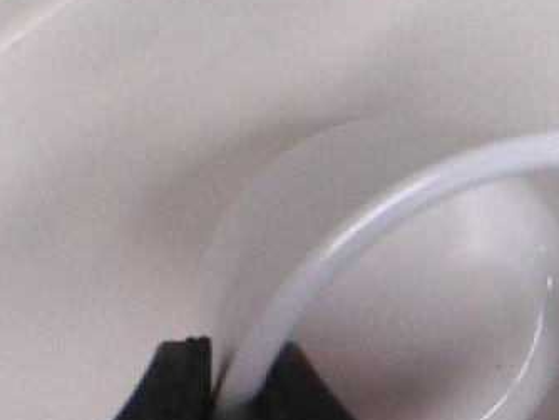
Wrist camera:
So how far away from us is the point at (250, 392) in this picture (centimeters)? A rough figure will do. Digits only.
10
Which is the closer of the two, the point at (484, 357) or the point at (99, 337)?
point at (484, 357)
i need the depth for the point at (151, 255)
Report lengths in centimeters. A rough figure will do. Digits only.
23
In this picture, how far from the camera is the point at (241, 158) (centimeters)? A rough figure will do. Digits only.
23
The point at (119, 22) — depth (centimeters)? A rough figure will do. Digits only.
23
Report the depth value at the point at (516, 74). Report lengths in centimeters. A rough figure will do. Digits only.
23
